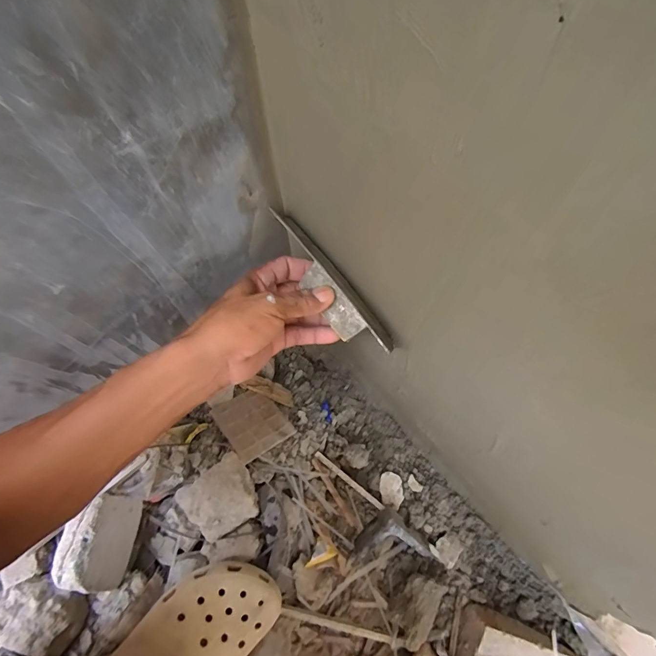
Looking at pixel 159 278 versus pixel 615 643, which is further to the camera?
pixel 615 643

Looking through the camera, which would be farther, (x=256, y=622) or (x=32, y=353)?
(x=256, y=622)

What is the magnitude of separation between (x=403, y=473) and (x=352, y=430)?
9.9cm

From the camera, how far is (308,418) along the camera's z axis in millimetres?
606

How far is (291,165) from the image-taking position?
0.33 m

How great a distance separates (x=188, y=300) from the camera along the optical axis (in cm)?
39.2

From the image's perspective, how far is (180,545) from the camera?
50.6 cm

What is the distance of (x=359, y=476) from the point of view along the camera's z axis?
0.58 m

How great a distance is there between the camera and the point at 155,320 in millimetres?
381

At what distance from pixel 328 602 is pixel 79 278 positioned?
1.619ft

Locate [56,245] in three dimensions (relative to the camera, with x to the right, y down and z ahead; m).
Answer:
(-0.172, -0.052, 0.249)

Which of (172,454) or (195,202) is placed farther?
(172,454)

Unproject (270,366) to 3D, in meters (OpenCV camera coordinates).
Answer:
(-0.093, 0.062, 0.629)

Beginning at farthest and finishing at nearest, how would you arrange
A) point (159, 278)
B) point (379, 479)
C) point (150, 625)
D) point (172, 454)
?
point (379, 479)
point (172, 454)
point (150, 625)
point (159, 278)

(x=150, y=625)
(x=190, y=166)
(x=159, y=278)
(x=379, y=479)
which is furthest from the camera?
(x=379, y=479)

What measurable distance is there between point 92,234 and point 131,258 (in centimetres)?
3.9

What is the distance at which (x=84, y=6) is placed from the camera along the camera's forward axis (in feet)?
0.57

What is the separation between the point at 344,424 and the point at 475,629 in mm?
299

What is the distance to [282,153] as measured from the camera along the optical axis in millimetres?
322

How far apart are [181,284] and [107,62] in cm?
19.5

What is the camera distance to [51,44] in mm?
175

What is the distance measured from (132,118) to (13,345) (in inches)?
7.30

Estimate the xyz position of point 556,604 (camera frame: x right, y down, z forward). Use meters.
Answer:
(0.302, 0.366, 0.516)
